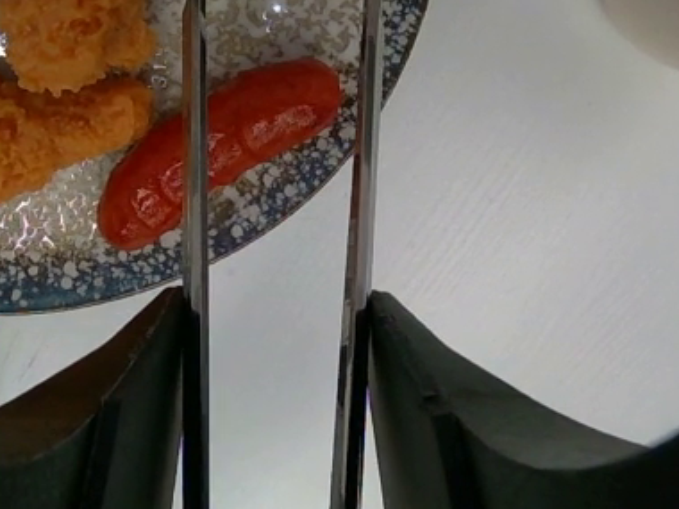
farther from camera (the point at [208, 99] vs the point at [637, 133]): the point at [637, 133]
the point at [502, 186] depth: 0.282 m
range delta the point at [238, 429] minus the point at [252, 206]: 0.071 m
